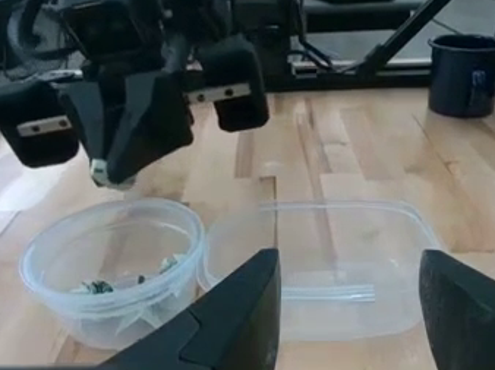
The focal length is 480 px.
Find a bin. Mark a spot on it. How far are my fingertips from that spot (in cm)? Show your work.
Where the fingertips would meet: pixel (353, 270), depth ≈ 11.0 cm
Bin: pixel (114, 263), depth ≈ 40.1 cm
Ahead = object depth - fingertip depth = 40.1 - 11.0 = 29.1 cm
Right of the fingertips ≈ -17.5 cm
Down from the fingertips ≈ 4.6 cm
Total distance = √(ahead² + right² + down²) = √(29.1² + (-17.5)² + 4.6²) = 34.3 cm
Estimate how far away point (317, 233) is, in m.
0.43
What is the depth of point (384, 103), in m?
0.73
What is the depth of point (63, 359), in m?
0.32
